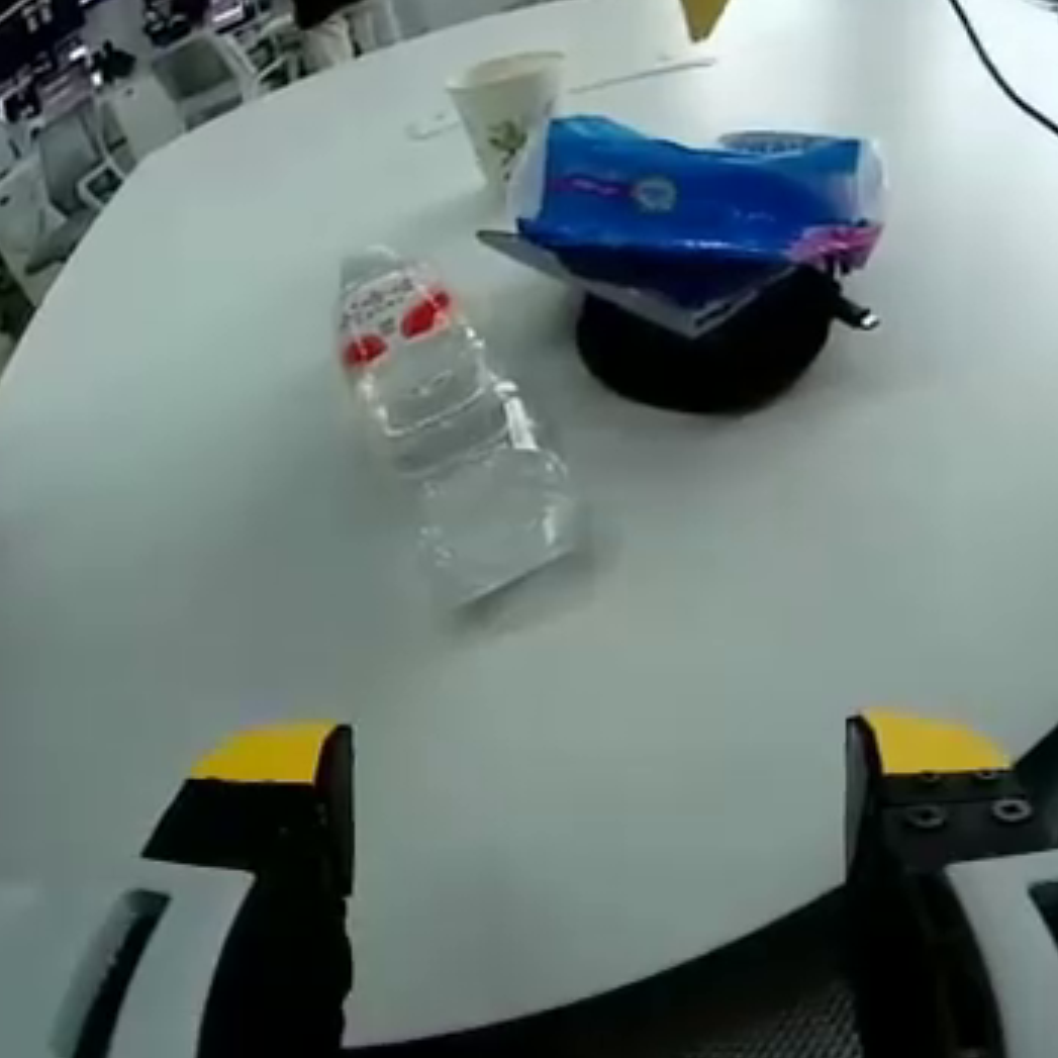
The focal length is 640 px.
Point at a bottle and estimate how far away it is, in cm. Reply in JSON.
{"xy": [453, 422], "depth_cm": 19.0}
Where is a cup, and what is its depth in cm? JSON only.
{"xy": [507, 95], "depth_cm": 31.8}
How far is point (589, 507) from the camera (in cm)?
21.5
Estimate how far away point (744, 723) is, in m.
0.159
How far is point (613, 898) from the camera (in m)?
0.132
